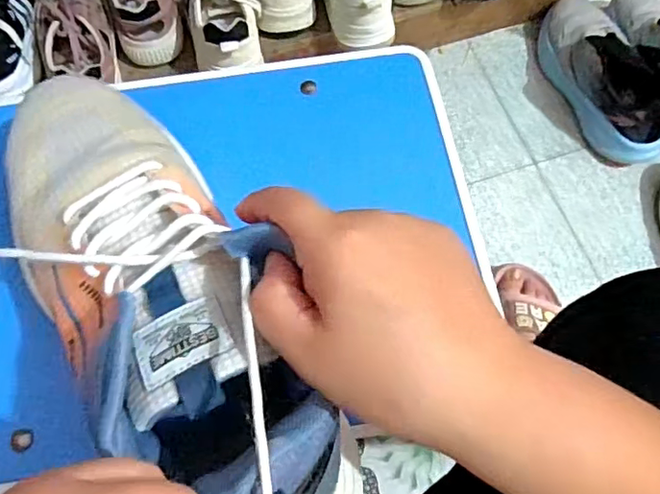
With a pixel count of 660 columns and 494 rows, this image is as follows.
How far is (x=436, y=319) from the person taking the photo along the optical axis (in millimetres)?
200

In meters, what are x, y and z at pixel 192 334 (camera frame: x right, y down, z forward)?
(-0.057, 0.036, 0.235)

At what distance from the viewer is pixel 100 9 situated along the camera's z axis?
0.74m

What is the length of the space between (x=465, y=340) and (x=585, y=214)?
714mm

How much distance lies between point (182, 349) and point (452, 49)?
833mm

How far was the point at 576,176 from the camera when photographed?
2.808 feet

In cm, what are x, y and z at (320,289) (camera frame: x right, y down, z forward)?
(-0.3, 1.5, 20.2)

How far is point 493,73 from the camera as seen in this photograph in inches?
36.14

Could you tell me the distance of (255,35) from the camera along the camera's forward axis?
0.71 meters

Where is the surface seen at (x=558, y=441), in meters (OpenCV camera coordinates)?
(0.075, 0.064, 0.193)

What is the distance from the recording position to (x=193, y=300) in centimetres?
24.6

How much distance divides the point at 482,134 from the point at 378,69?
0.52 meters

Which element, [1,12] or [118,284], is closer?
[118,284]

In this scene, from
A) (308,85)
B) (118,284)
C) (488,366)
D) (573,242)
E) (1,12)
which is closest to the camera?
(488,366)

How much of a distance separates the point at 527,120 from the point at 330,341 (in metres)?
0.79

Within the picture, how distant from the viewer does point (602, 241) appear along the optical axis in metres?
0.82

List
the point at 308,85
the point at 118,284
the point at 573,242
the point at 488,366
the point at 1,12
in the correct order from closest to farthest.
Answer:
1. the point at 488,366
2. the point at 118,284
3. the point at 308,85
4. the point at 1,12
5. the point at 573,242

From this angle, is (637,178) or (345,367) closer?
(345,367)

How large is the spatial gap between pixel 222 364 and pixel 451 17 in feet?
2.52

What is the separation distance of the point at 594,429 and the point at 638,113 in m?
0.72

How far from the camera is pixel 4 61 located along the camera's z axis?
0.69 meters

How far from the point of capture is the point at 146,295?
0.826 ft

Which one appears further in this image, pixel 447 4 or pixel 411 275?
pixel 447 4
